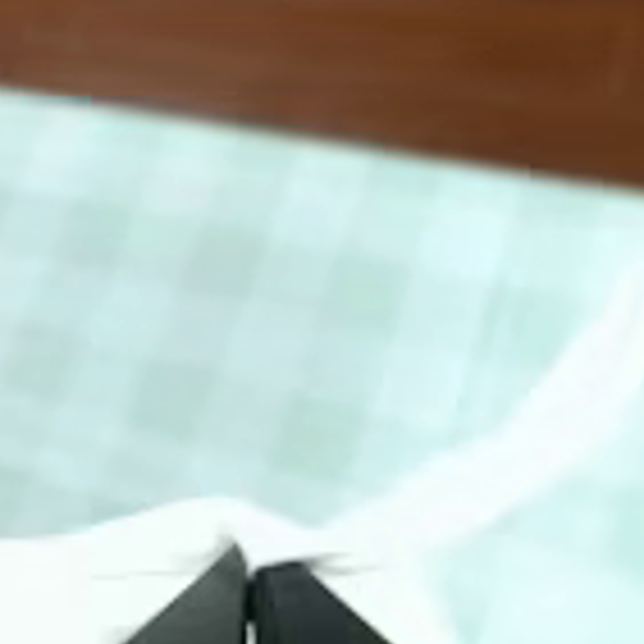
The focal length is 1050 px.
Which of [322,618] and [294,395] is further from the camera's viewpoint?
[294,395]

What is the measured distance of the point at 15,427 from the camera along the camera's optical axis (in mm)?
534

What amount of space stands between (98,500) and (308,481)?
0.107 meters

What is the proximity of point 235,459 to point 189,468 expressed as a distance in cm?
2.4

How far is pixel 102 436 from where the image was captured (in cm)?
52.0

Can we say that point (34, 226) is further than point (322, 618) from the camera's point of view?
Yes

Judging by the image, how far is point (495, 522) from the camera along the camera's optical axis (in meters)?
0.464

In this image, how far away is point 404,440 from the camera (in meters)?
0.485

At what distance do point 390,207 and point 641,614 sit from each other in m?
0.222

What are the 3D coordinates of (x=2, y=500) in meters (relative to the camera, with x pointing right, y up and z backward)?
(-0.163, -0.091, -0.521)

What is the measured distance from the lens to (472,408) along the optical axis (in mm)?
484

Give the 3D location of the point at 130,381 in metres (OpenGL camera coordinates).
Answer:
(-0.098, -0.030, -0.527)

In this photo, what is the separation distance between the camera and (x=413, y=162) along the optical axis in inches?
21.00

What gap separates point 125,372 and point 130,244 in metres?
0.072

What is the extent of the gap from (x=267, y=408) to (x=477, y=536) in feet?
0.381

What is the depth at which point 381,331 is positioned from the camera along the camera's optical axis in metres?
0.506

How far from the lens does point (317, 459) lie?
1.611 feet

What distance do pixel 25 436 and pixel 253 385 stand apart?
125 millimetres

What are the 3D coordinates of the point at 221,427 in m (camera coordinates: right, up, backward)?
(-0.049, -0.051, -0.507)

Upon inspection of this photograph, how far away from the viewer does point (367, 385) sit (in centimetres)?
49.8
